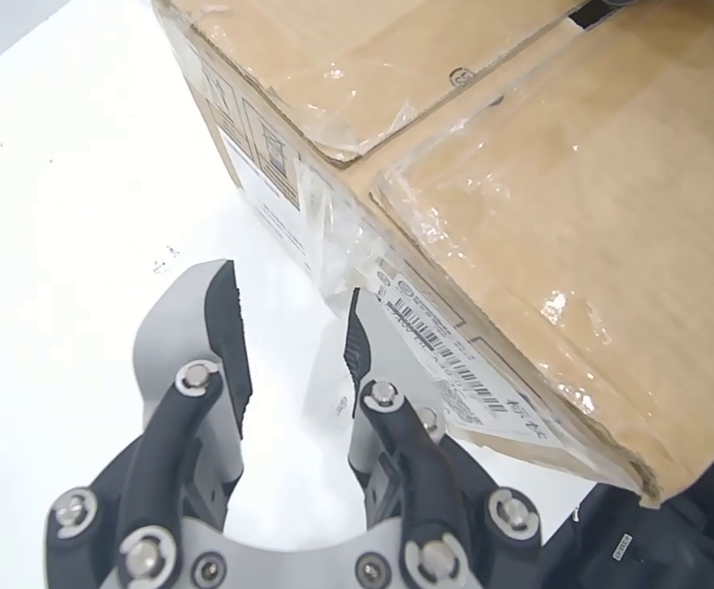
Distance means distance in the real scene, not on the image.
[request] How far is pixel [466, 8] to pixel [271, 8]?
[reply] About 70 mm.
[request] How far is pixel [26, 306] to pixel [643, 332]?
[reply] About 368 mm.
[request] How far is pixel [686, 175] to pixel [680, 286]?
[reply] About 41 mm.
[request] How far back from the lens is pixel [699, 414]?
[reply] About 125 mm.
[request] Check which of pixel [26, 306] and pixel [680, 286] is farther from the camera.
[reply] Pixel [26, 306].
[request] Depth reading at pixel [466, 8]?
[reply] About 143 mm.
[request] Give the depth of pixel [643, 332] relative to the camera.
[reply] About 130 mm.
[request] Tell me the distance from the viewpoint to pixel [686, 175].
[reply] About 144 mm.
